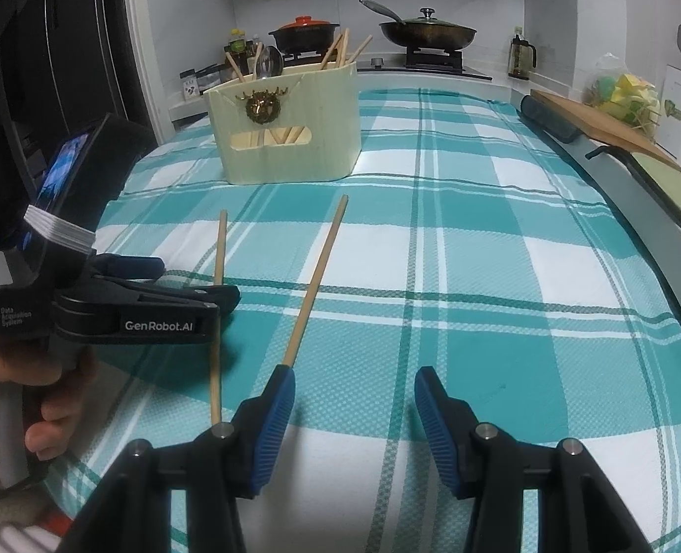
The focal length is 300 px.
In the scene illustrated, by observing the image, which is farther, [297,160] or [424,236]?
[297,160]

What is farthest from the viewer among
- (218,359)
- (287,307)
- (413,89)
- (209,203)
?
(413,89)

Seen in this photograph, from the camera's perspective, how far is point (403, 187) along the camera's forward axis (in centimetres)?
29.7

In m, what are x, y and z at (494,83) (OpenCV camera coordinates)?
(0.398, -0.519, 0.605)

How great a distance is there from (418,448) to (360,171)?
11.34 inches

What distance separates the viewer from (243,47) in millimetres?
957

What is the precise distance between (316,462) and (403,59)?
1.348 meters

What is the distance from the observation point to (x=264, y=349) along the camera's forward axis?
0.172 metres

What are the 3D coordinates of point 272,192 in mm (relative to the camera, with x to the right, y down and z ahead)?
(-73, -90, 312)

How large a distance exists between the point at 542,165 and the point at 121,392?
0.519 meters

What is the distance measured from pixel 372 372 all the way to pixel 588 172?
40.0cm

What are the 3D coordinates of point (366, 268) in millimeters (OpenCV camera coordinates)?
(18, -5, 215)

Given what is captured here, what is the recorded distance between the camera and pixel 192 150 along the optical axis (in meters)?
0.494

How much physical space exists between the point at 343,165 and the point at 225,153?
0.137 meters

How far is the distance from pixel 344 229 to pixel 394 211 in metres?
0.051

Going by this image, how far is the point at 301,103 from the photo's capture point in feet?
0.844

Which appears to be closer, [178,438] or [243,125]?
[178,438]

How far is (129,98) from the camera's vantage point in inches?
26.51

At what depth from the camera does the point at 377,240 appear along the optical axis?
0.237 m

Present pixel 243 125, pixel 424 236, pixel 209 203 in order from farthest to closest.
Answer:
pixel 209 203
pixel 243 125
pixel 424 236

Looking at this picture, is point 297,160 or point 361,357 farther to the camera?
point 297,160

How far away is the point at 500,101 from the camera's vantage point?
0.596 m

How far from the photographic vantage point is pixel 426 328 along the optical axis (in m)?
0.173
